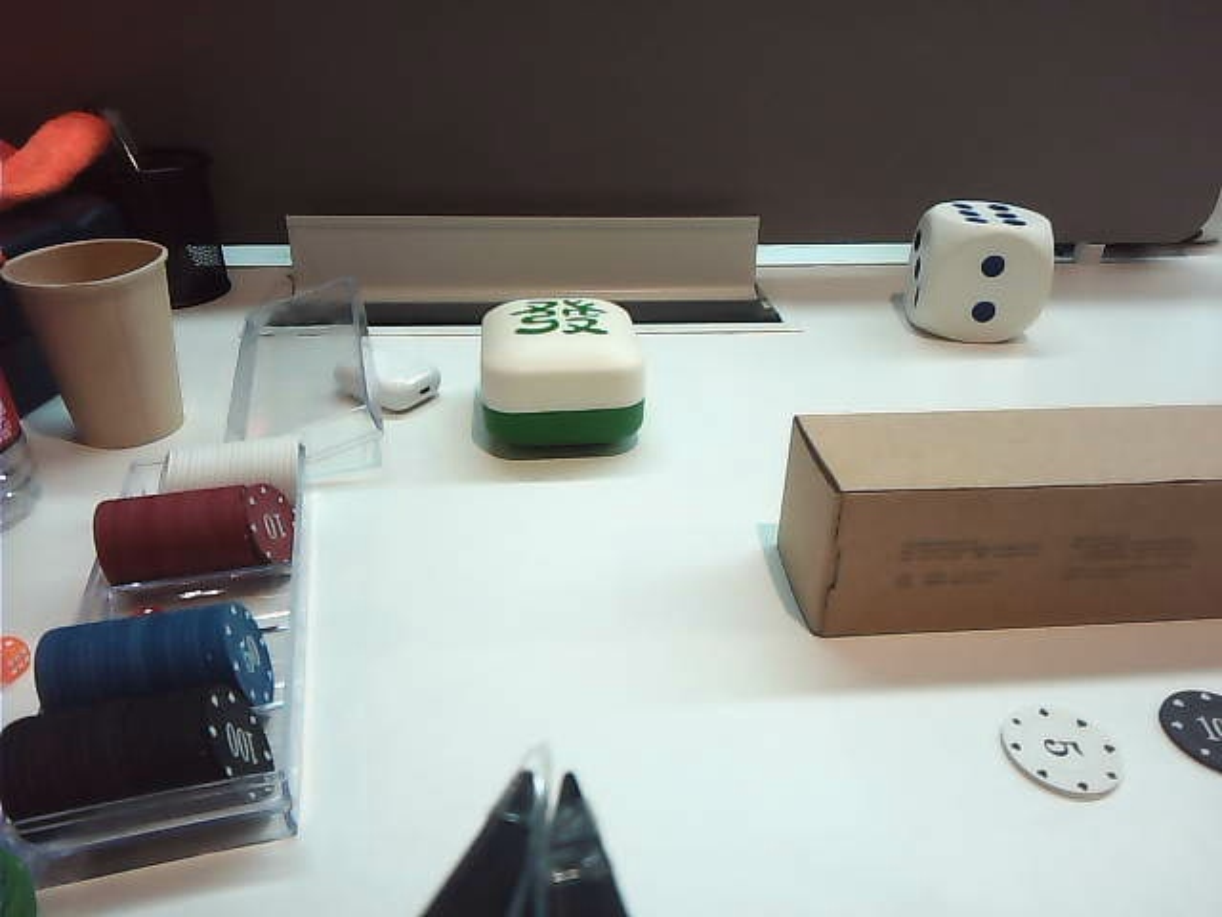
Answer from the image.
Operator: A gripper starting at the camera moves straight at a fixed speed. Which of the large die at pixel (980, 268) or the white chip at pixel (1062, 749) takes more time to reach?
A: the large die
B: the white chip
Robot: A
Operator: Would a gripper moving from the white chip at pixel (1062, 749) to the green-and-white mahjong block at pixel (562, 369) need to go leftward in the frame?
A: no
B: yes
Robot: B
Operator: Viewed in portrait after a clockwise quarter-turn, does the white chip at pixel (1062, 749) lie toward the bottom or top?
A: top
B: bottom
Robot: B
Operator: If you stuck a marker halfway between the green-and-white mahjong block at pixel (562, 369) and the black chip at pixel (1196, 726), which side of the marker would the green-and-white mahjong block at pixel (562, 369) be on, left or right?
A: left
B: right
Robot: A
Operator: If you stood in front of the camera looking at it, would the paper cup be on your right?
A: yes
B: no
Robot: A
